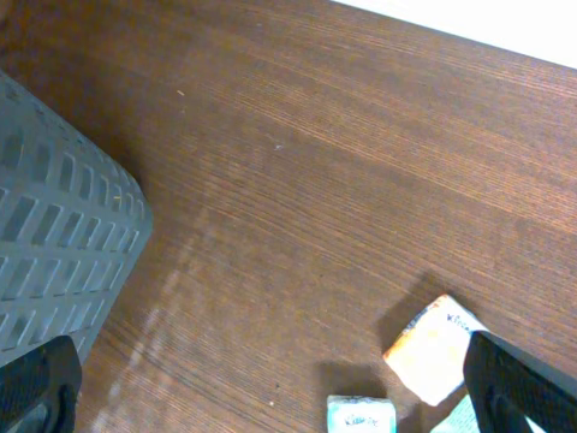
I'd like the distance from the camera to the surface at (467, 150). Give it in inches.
14.6 in.
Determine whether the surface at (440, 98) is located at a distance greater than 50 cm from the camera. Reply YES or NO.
NO.
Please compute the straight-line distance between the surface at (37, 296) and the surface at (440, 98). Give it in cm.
37.4 cm.
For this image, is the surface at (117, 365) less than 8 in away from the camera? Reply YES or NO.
NO.
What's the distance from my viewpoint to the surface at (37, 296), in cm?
22.4 cm.
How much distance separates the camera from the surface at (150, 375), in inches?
14.5 in.
